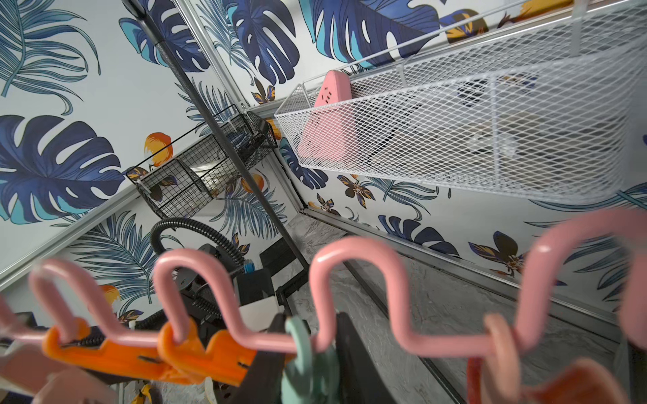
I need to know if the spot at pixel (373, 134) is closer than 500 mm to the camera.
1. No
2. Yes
2
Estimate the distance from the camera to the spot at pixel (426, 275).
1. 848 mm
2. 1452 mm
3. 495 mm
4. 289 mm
3
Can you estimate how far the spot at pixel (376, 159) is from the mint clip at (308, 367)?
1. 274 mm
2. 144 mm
1
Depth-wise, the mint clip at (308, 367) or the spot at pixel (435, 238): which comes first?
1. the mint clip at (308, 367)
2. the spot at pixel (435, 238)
1
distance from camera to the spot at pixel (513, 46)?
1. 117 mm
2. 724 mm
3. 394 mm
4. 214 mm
4
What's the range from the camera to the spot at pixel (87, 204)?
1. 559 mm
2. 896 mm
1
